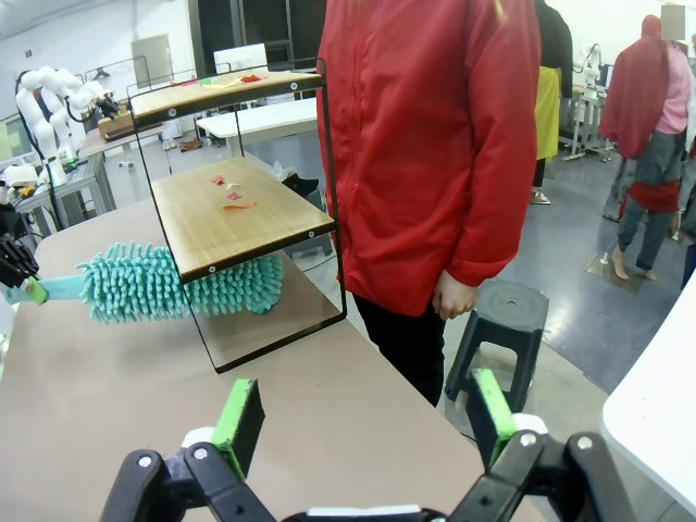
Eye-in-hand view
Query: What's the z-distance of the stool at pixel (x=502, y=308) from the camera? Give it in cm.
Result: It's 121.8 centimeters away.
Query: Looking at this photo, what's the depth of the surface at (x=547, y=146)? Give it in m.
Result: It's 2.666 meters away.
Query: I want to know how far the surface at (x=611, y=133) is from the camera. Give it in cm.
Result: 164.2 centimeters from the camera.
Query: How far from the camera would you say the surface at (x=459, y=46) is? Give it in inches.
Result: Somewhere near 17.0 inches.
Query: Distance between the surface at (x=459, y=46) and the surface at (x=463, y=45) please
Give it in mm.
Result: The distance is about 7 millimeters.
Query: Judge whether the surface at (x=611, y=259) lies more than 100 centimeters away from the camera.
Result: yes
